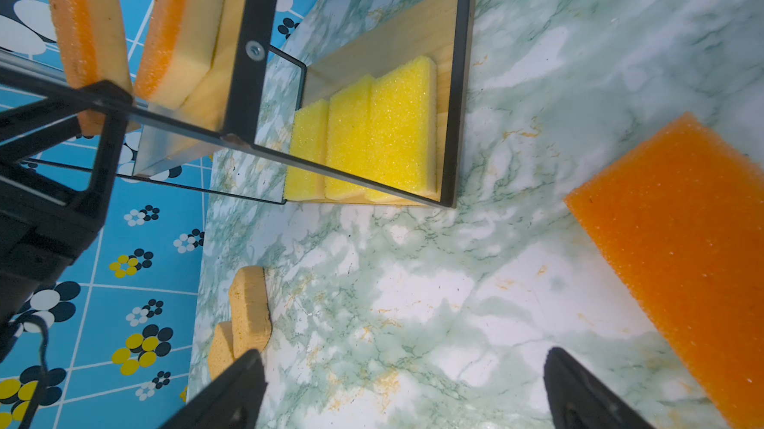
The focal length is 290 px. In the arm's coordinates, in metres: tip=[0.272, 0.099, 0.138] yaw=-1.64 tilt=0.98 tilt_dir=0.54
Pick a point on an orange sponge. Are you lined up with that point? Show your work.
Orange sponge: at (685, 216)
Going straight down, the gripper lands at: (529, 325)
Gap right in the image ≈ 0.085 m
Gap up in the image ≈ 0.053 m
Image right, in the arm's axes = (cos(yaw), sin(yaw)) = (cos(-1.64), sin(-1.64)) = (-0.069, -0.998)
Image up, in the arm's axes = (-sin(yaw), cos(yaw)) = (0.998, -0.069)
Move = gap right × image right + gap up × image up = 0.085 × (-0.069, -0.998) + 0.053 × (0.998, -0.069) = (0.047, -0.088) m
Target = tip + move = (0.272, 0.099) + (0.047, -0.088) = (0.319, 0.011) m
Distance to move = √(0.047² + (-0.088)²) = 0.100 m
Lined up (within 0.02 m)? 0.100 ≥ 0.02, so no
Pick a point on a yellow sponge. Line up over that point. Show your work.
Yellow sponge: at (404, 92)
Going straight down, the gripper lands at: (529, 325)
Gap right in the image ≈ -0.074 m
Gap up in the image ≈ 0.180 m
Image right, in the arm's axes = (cos(yaw), sin(yaw)) = (cos(-1.64), sin(-1.64)) = (-0.069, -0.998)
Image up, in the arm's axes = (-sin(yaw), cos(yaw)) = (0.998, -0.069)
Move = gap right × image right + gap up × image up = -0.074 × (-0.069, -0.998) + 0.180 × (0.998, -0.069) = (0.185, 0.061) m
Target = tip + move = (0.272, 0.099) + (0.185, 0.061) = (0.457, 0.160) m
Distance to move = √(0.185² + 0.061²) = 0.195 m
Lined up to begin with (within 0.02 m)? 0.195 ≥ 0.02, so no
